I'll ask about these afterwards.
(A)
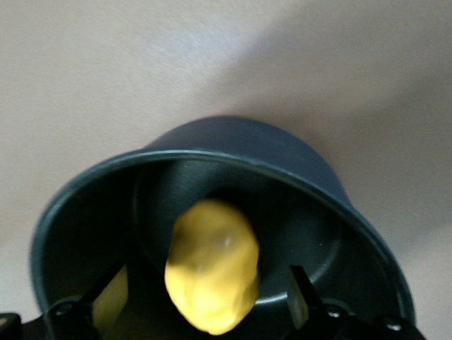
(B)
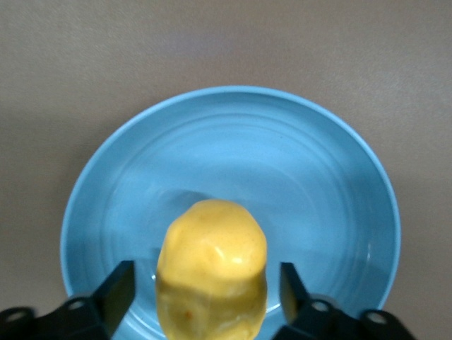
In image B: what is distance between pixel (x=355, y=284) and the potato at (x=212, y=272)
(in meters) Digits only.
0.106
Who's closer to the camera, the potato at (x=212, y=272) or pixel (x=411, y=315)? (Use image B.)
potato at (x=212, y=272)
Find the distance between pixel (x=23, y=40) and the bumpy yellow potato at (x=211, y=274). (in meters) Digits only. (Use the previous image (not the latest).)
0.192
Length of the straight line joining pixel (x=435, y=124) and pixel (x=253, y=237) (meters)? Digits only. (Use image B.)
0.142
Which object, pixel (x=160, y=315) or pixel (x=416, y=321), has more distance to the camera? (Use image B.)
pixel (x=416, y=321)
